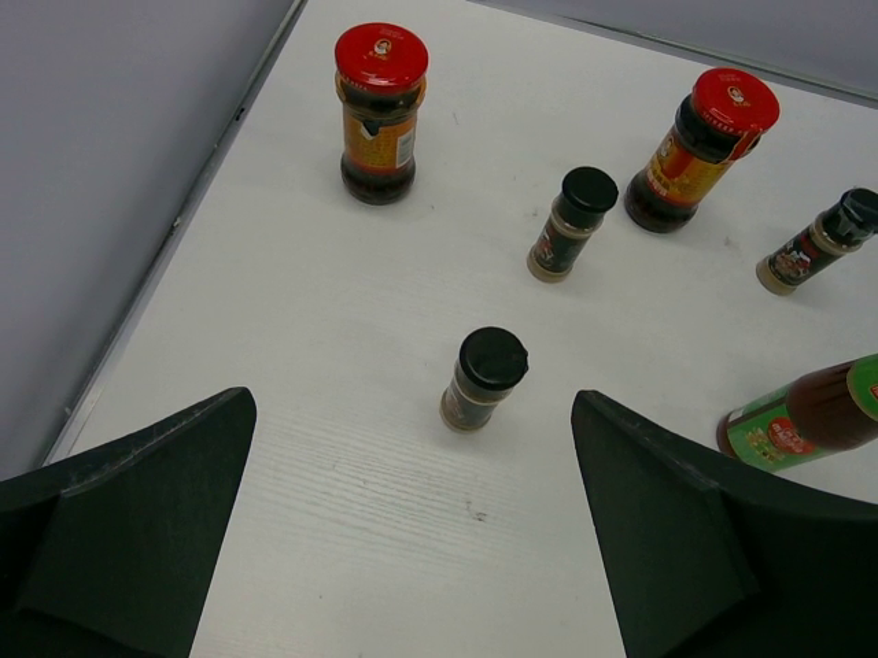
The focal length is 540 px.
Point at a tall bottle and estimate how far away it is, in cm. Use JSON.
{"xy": [821, 414], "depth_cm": 32.8}
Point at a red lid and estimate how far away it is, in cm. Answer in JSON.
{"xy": [382, 58], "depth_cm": 37.1}
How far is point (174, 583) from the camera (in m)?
0.104
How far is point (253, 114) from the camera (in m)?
0.514
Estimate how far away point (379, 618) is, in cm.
34.4
